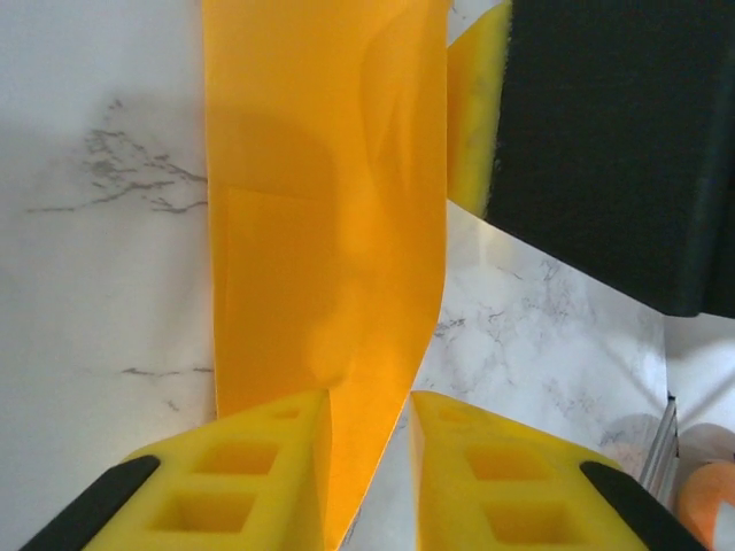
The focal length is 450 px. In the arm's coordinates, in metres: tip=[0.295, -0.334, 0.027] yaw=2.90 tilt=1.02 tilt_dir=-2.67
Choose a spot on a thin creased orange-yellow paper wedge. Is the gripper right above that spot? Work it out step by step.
Thin creased orange-yellow paper wedge: at (327, 88)
Going straight down, the gripper lands at: (337, 406)
Gap right in the image ≈ -0.007 m
Gap up in the image ≈ 0.070 m
Image right, in the arm's axes = (cos(yaw), sin(yaw)) = (cos(2.90), sin(2.90)) = (-0.971, 0.239)
Image up, in the arm's axes = (-sin(yaw), cos(yaw)) = (-0.239, -0.971)
Move = gap right × image right + gap up × image up = -0.007 × (-0.971, 0.239) + 0.070 × (-0.239, -0.971) = (-0.010, -0.070) m
Goal = tip + move = (0.295, -0.334) + (-0.010, -0.070) = (0.285, -0.404) m
Distance to move = √((-0.010)² + (-0.070)²) = 0.071 m
Lined up (within 0.02 m)? 0.071 ≥ 0.02, so no
